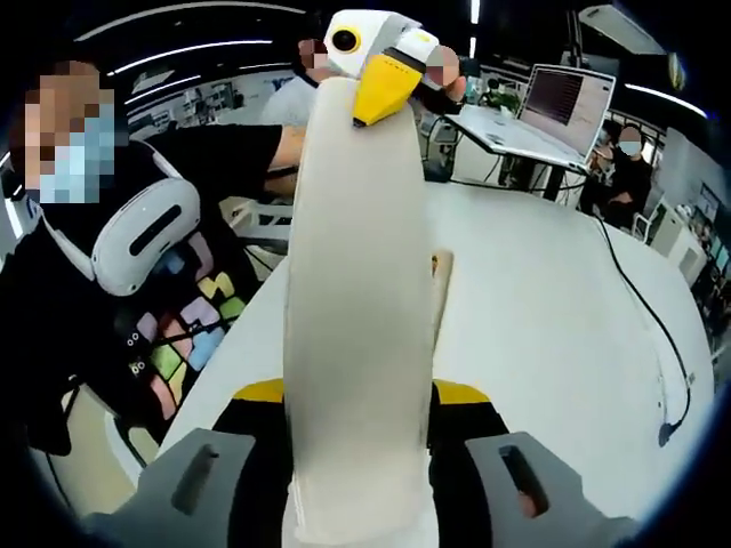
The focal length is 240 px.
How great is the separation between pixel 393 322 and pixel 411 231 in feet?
0.125

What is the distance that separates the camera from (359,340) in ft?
0.271

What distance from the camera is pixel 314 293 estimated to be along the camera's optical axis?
84 mm

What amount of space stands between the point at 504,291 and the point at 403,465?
237mm

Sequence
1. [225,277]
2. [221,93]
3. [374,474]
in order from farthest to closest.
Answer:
[221,93] > [225,277] > [374,474]

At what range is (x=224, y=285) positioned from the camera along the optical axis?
0.268 meters

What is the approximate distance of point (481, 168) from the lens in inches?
62.72

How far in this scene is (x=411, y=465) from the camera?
7.1 centimetres

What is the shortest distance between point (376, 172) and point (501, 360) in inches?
7.82

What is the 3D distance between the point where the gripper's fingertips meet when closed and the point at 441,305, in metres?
0.133

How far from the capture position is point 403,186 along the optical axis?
0.100 m

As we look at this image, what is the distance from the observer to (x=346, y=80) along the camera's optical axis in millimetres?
105

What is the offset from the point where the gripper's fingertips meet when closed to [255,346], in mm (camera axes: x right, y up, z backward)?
(-116, -16, -86)

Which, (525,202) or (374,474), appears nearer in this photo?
(374,474)

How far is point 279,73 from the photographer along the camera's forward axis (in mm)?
2515

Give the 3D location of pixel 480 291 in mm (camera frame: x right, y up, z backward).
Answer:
(133, -20, -249)

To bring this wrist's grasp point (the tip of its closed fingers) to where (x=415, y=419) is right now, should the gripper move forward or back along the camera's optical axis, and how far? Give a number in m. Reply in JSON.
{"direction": "back", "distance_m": 0.050}

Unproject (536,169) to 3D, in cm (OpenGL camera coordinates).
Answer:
(163.0, 97.6, -167.1)

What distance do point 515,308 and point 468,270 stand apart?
76 mm

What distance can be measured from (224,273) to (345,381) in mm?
270

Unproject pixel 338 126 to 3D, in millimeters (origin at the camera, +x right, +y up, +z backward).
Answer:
(-11, 70, -98)

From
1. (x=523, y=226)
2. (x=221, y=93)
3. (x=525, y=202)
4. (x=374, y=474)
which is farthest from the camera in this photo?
(x=221, y=93)

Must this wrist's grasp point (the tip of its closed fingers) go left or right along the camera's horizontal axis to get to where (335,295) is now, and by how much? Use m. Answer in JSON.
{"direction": "left", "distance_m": 0.021}

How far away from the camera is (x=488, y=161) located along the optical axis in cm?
153.1

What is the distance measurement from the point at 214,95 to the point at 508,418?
14.824 feet

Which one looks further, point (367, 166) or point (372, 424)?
point (367, 166)

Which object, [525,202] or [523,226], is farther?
[525,202]
